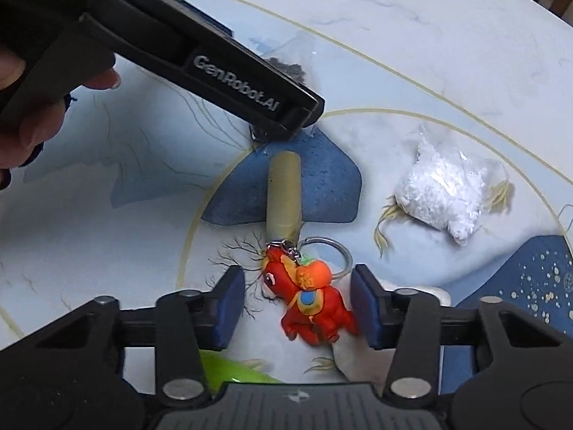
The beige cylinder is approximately 1.7 cm in width.
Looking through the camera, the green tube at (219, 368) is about 14.9 cm away.
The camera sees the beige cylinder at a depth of 20.0 cm.
